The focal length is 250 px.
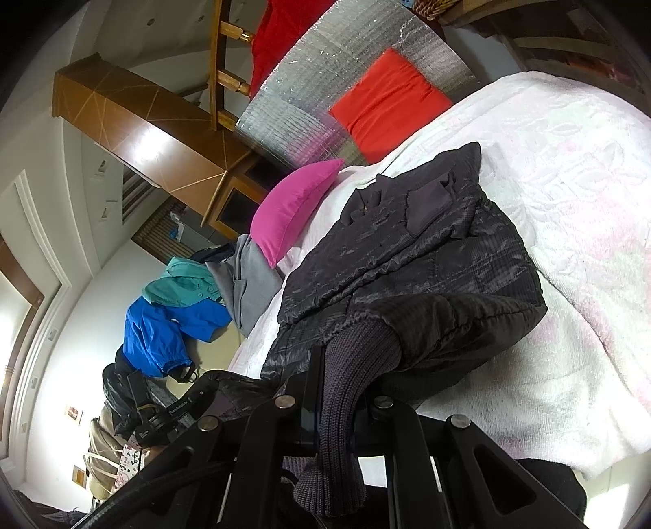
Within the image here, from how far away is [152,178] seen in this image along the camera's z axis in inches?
41.18

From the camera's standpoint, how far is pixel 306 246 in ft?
2.701

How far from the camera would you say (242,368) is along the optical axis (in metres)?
0.754

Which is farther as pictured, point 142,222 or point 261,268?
point 142,222

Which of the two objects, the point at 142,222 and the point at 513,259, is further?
the point at 142,222

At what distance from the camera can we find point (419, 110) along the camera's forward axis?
2.060ft

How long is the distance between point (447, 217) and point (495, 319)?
0.177 metres

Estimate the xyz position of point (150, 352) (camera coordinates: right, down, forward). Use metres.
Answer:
(-0.643, 0.235, 0.703)

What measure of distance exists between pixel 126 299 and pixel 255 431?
404.0 cm

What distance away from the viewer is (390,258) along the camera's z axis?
33.6 centimetres

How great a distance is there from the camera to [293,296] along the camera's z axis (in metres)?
0.537

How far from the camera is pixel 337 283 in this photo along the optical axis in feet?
1.355

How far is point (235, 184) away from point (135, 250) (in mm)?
3358

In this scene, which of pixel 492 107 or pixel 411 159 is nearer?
pixel 492 107

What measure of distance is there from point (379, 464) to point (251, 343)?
67.6cm

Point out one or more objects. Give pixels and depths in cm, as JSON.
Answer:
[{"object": "black quilted jacket", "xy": [407, 252], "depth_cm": 31.1}]

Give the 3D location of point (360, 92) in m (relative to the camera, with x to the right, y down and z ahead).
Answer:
(0.112, -0.733, 0.734)

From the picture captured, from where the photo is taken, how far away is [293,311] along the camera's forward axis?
509mm
